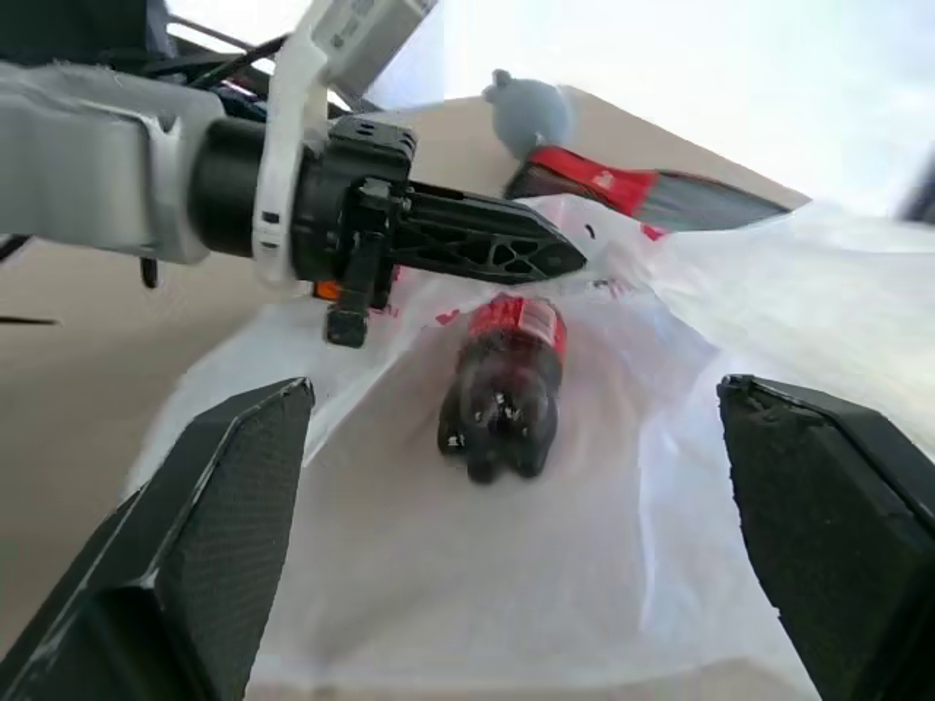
What width must the gripper clear to close on the cola bottle? -> Approx. 5 centimetres
So how long's the cola bottle? -> Approx. 10 centimetres
